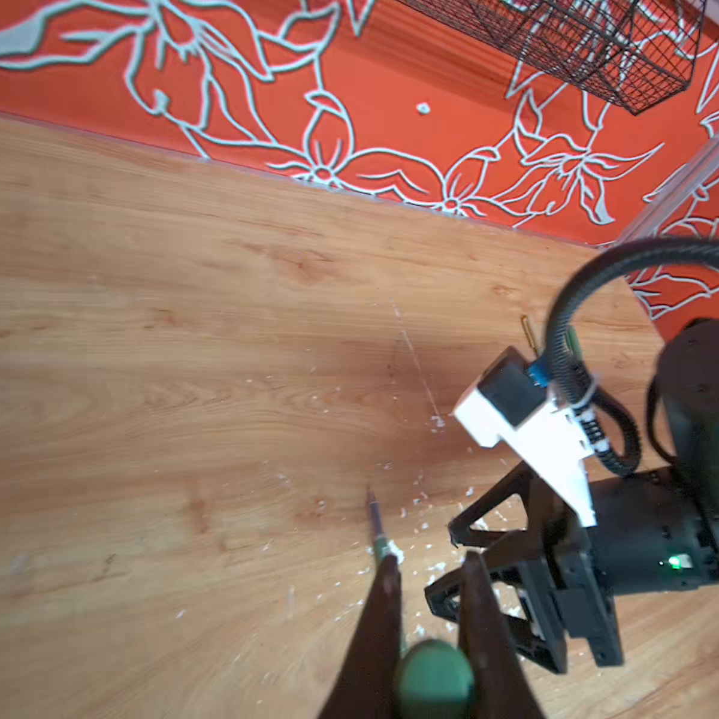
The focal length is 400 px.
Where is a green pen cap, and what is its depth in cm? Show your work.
Location: (435, 675)
Endpoints: (396, 678), (474, 678)
Size in the image = 474 - 396 = 78 px
True size ~ 1.2 cm
Distance from the camera = focal length * true size / size in the image = 400 * 1.2 / 78 = 6.2 cm
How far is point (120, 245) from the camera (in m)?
0.414
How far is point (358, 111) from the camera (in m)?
0.555
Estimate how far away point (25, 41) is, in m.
0.412
